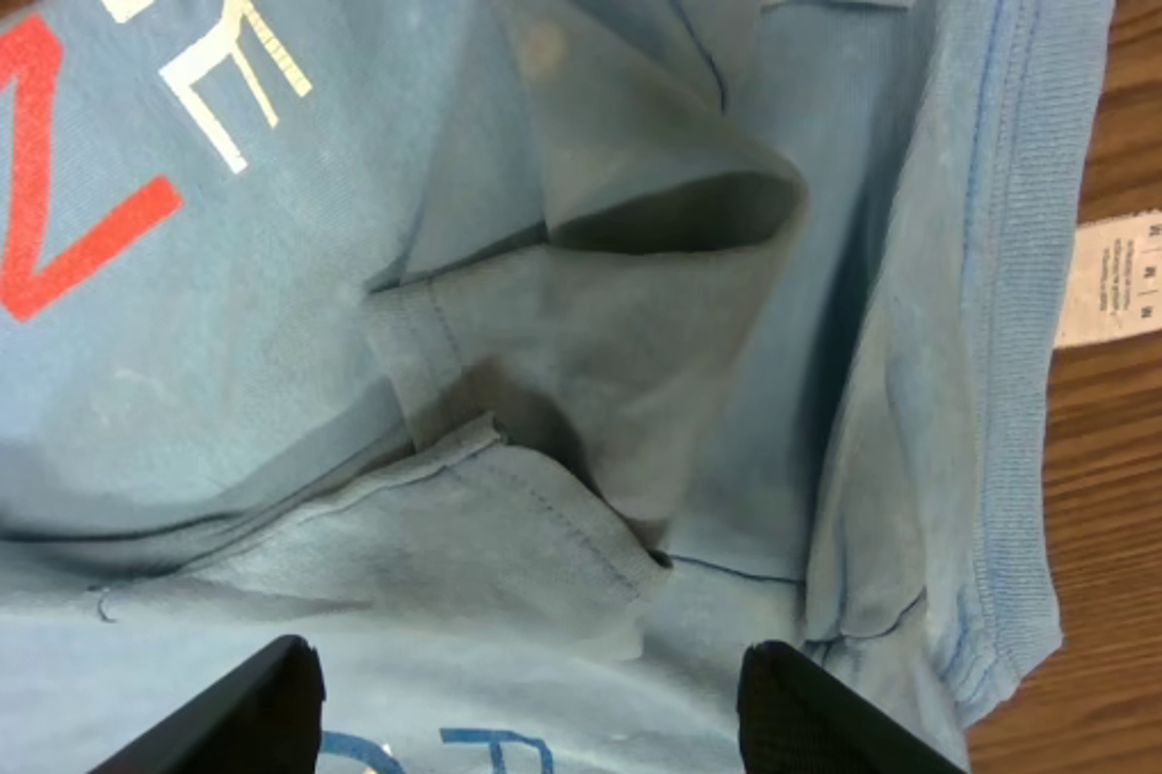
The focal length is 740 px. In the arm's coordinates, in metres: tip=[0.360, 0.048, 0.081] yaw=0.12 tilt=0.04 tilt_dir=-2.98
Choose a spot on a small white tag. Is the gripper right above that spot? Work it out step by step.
Small white tag: pixel (1131, 247)
Spot straight below the gripper: (543, 420)
Gap right in the image: about 0.122 m
Gap up in the image: about 0.039 m
Image right, in the arm's axes = (cos(yaw), sin(yaw)) = (cos(0.12), sin(0.12)) = (0.993, 0.120)
Image up, in the arm's axes = (-sin(yaw), cos(yaw)) = (-0.120, 0.993)
Move = gap right * image right + gap up * image up = 0.122 * (0.993, 0.120) + 0.039 * (-0.120, 0.993) = (0.116, 0.053) m
Goal = tip + move = (0.360, 0.048) + (0.116, 0.053) = (0.476, 0.101) m
Distance to move = sqrt(0.116^2 + 0.053^2) = 0.128 m
Lined up (within 0.02 m)? 0.128 >= 0.02, so no
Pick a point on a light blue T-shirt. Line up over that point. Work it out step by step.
Light blue T-shirt: pixel (455, 339)
Spot straight below the gripper: (543, 420)
Gap right in the image: about -0.019 m
Gap up in the image: about 0.017 m
Image right, in the arm's axes = (cos(yaw), sin(yaw)) = (cos(0.12), sin(0.12)) = (0.993, 0.120)
Image up, in the arm's axes = (-sin(yaw), cos(yaw)) = (-0.120, 0.993)
Move = gap right * image right + gap up * image up = -0.019 * (0.993, 0.120) + 0.017 * (-0.120, 0.993) = (-0.021, 0.015) m
Goal = tip + move = (0.360, 0.048) + (-0.021, 0.015) = (0.339, 0.063) m
Distance to move = sqrt((-0.021)^2 + 0.015^2) = 0.026 m
Lined up before the move (within 0.02 m)? 0.026 >= 0.02, so no
